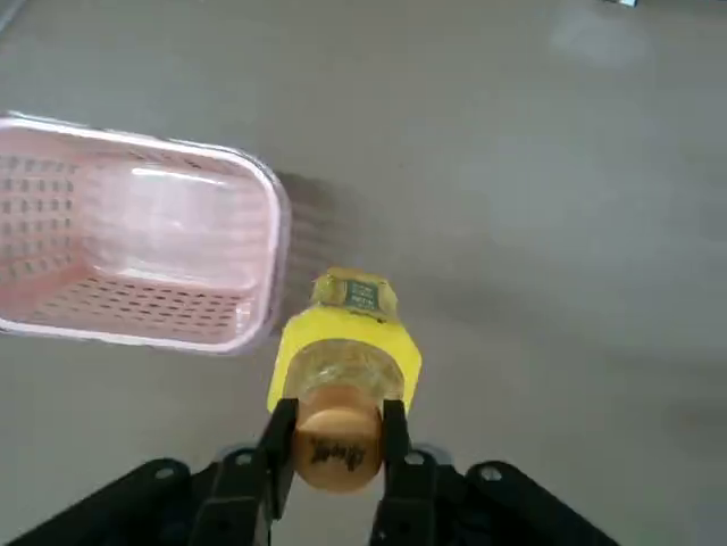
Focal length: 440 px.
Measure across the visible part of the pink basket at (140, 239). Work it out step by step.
Actual span ≈ 19.6 cm
Edge pixels: (127, 343), (148, 137)
Span in the image = sqrt((148 - 127)^2 + (343 - 137)^2) = 207 px
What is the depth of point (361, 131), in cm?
57.6
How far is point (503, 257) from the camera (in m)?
0.634
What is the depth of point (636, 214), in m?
0.645
